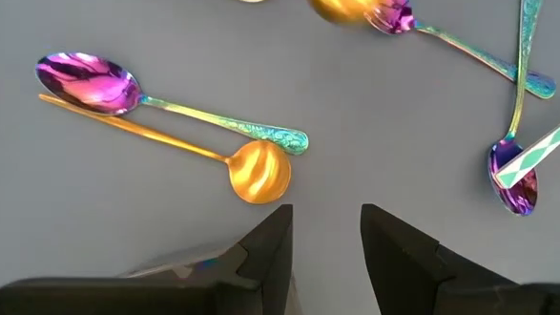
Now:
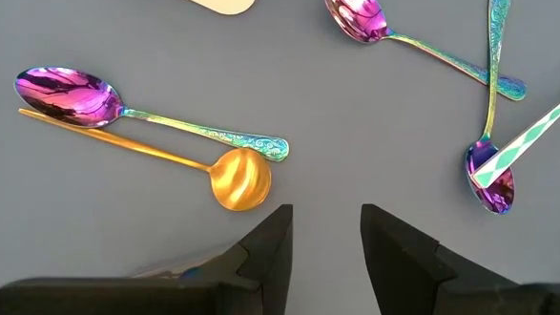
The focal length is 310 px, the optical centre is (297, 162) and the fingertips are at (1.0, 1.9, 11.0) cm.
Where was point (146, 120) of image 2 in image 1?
[165, 109]
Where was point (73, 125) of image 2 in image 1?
[93, 112]
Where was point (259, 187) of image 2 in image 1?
[279, 181]
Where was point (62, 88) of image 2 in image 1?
[84, 75]
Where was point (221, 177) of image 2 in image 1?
[240, 169]
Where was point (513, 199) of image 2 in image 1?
[536, 201]
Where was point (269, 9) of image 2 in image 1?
out of view
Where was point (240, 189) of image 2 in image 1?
[260, 182]
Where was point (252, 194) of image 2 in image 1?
[271, 187]
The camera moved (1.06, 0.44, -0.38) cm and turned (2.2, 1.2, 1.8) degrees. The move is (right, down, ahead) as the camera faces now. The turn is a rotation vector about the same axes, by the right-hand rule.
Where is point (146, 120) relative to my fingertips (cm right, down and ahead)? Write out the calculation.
In image 1: (165, 109)
Lens distortion: small
With the camera's turn undone = (165, 109) rotated by (-2.2, -1.2, -1.8) degrees = (157, 125)
Parallax in x = 157 − 146 = 11 px
Pixels from centre = 157 − 297 = -140 px
Depth = (focal length × move right − pixels from centre × move ahead) ÷ parallax = (310 × 1.06 − (-140) × (-0.38)) ÷ 11 = (328.6 − 53.2) ÷ 11 = 275.4 ÷ 11 = 25.0 cm
Right of the camera = (x − centre x) × depth ÷ focal length = (146 − 297) × 25.0 ÷ 310 = -12.2 cm
Down from the camera = (y − centre y) × depth ÷ focal length = (120 − 162) × 25.0 ÷ 310 = -3.4 cm
Offset = (right, down, depth) − fingertips = (-12.2, -3.4, 25.0) − (1.0, 1.9, 11.0) = (-13.2, -5.3, 14.0) cm
Between the fingers? no
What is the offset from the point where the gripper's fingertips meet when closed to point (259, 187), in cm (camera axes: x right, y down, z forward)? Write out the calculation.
In image 1: (279, 181)
Lens distortion: small
With the camera's turn undone = (279, 181) rotated by (-2.2, -1.2, -1.8) degrees = (273, 194)
Parallax in x = 273 − 259 = 14 px
Pixels from centre = 273 − 297 = -24 px
Depth = (focal length × move right − pixels from centre × move ahead) ÷ parallax = (310 × 1.06 − (-24) × (-0.38)) ÷ 14 = (328.6 − 9.12) ÷ 14 = 319.48 ÷ 14 = 22.8 cm
Right of the camera = (x − centre x) × depth ÷ focal length = (259 − 297) × 22.8 ÷ 310 = -2.8 cm
Down from the camera = (y − centre y) × depth ÷ focal length = (187 − 162) × 22.8 ÷ 310 = 1.8 cm
Offset = (right, down, depth) − fingertips = (-2.8, 1.8, 22.8) − (1.0, 1.9, 11.0) = (-3.8, -0.1, 11.8) cm
Between the fingers? no
